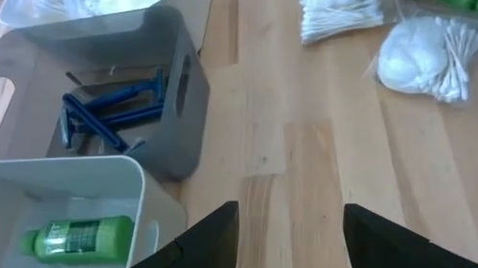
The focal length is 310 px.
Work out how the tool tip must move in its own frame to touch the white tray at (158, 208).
Left: 85 millimetres, then down: 50 millimetres, then forward: 96 millimetres
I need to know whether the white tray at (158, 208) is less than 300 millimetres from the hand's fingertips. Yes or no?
Yes
